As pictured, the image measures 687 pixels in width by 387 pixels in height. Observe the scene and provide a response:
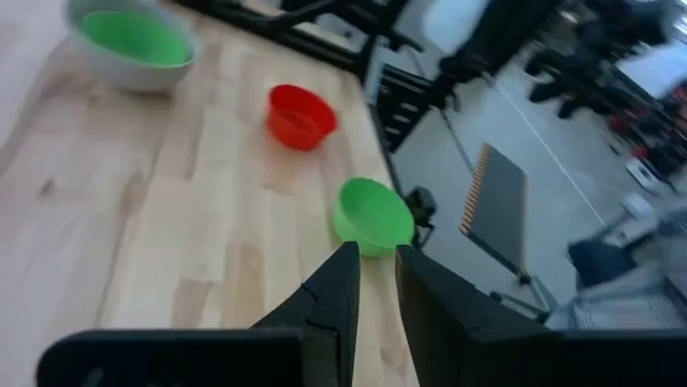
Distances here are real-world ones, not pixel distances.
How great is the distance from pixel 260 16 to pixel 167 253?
19.36 inches

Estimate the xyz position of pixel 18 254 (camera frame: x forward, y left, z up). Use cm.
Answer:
(26.5, 25.3, -4.4)

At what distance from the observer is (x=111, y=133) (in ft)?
1.164

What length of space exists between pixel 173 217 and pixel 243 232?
6.8 centimetres

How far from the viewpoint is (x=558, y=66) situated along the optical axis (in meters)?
0.587

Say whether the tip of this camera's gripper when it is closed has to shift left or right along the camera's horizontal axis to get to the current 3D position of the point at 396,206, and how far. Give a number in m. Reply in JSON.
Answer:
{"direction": "right", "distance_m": 0.060}

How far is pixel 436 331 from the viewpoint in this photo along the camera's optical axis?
2.79 inches

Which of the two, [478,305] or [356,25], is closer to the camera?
[478,305]

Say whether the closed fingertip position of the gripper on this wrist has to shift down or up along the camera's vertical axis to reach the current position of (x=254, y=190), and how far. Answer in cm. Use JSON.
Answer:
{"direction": "up", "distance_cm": 2.6}

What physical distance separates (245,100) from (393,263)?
0.294m

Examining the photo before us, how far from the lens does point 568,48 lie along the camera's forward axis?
0.599 meters

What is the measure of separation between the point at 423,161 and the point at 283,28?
5.208 ft

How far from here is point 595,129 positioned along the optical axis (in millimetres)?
3271

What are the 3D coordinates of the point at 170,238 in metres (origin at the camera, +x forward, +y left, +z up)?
(0.326, 0.166, -0.038)

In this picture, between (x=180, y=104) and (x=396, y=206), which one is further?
(x=396, y=206)

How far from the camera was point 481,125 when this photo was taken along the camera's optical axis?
2686 millimetres

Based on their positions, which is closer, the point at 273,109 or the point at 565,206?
the point at 273,109

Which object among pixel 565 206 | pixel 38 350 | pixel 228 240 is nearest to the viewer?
pixel 38 350

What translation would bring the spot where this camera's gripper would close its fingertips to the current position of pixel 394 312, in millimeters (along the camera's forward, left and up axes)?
(289, -45, -113)

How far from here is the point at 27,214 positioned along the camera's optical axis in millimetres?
282

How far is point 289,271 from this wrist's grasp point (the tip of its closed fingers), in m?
0.271

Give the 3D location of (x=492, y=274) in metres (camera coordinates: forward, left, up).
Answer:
(1.841, -0.774, -0.411)

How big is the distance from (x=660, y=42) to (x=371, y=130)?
456 mm

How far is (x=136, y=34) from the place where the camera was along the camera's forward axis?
0.439 meters

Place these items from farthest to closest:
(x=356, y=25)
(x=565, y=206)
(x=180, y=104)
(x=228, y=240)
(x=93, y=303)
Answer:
(x=565, y=206) > (x=356, y=25) > (x=180, y=104) > (x=228, y=240) > (x=93, y=303)

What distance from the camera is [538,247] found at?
84.55 inches
